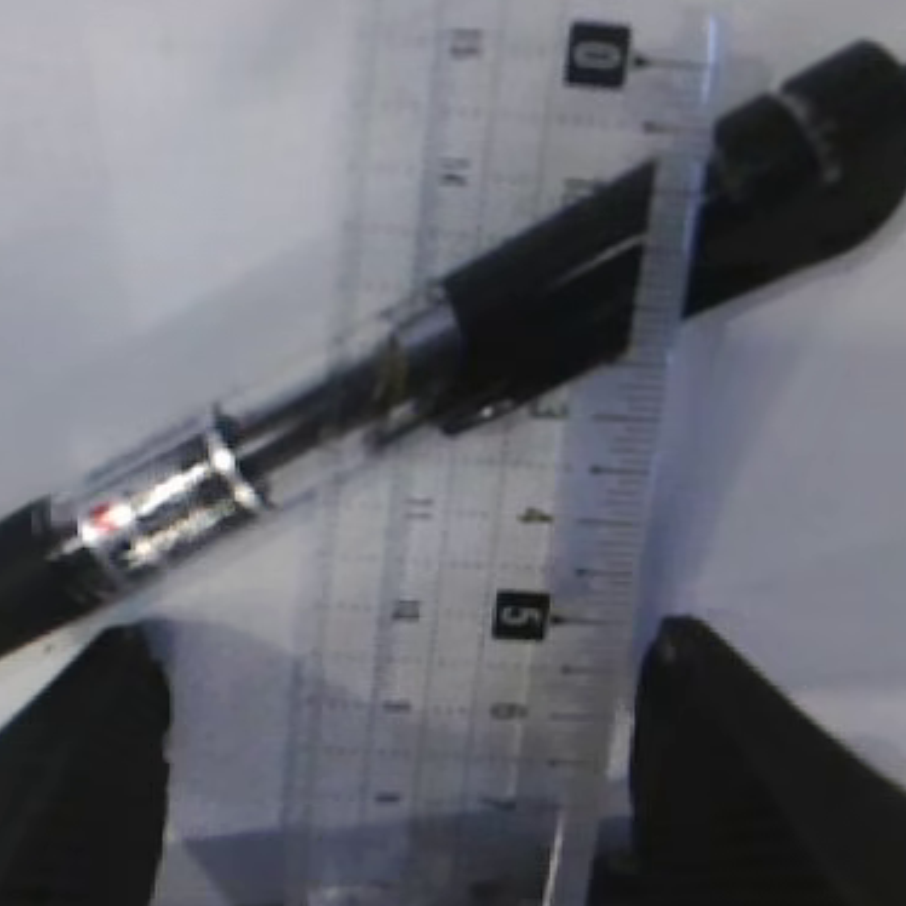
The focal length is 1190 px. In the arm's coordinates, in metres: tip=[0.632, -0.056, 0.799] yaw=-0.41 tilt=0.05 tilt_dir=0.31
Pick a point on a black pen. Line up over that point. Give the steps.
Black pen: pixel (817, 156)
Where the gripper would land: (392, 656)
Gap right in the image ≈ 0.036 m
Gap up in the image ≈ 0.052 m
Image right, in the arm's axes = (cos(yaw), sin(yaw)) = (cos(-0.41), sin(-0.41)) = (0.917, -0.399)
Image up, in the arm's axes = (-sin(yaw), cos(yaw)) = (0.399, 0.917)
Move = gap right × image right + gap up × image up = 0.036 × (0.917, -0.399) + 0.052 × (0.399, 0.917) = (0.054, 0.033) m
Target = tip + move = (0.632, -0.056) + (0.054, 0.033) = (0.686, -0.023) m
Length of the move = √(0.054² + 0.033²) = 0.063 m
Lined up before the move (within 0.02 m)? 0.063 ≥ 0.02, so no
